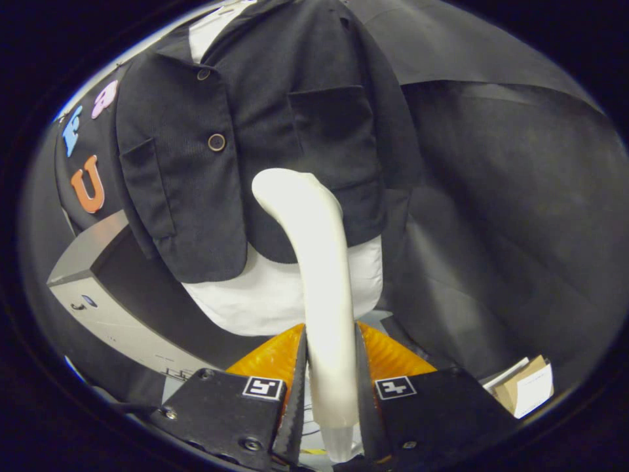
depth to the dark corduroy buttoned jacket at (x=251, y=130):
0.192 metres
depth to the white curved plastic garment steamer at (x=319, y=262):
0.129 metres
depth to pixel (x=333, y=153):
0.213 metres
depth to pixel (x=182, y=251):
0.239 metres
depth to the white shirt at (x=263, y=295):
0.287 metres
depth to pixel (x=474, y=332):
0.548 metres
